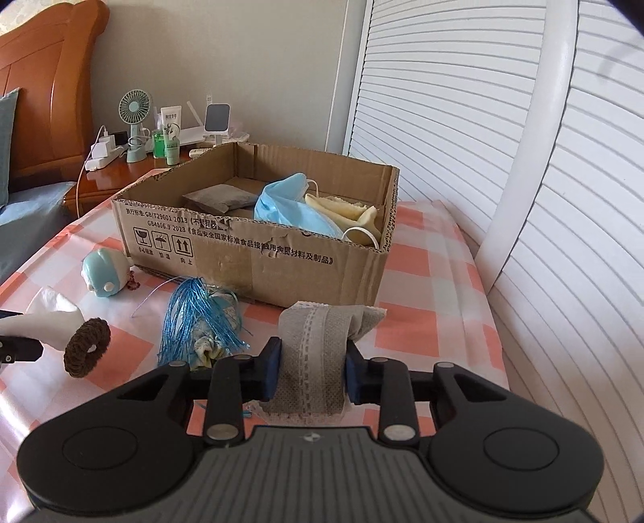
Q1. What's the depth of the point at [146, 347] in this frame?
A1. It's 20.8 cm away.

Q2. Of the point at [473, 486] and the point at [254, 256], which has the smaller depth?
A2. The point at [473, 486] is closer.

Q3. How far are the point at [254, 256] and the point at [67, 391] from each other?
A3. They're about 18.8 cm apart.

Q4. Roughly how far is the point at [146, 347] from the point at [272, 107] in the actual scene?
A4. That's roughly 91.7 cm.

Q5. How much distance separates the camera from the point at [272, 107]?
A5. That's 88.7 cm.

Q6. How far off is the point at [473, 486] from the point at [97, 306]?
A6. It's about 30.3 cm.

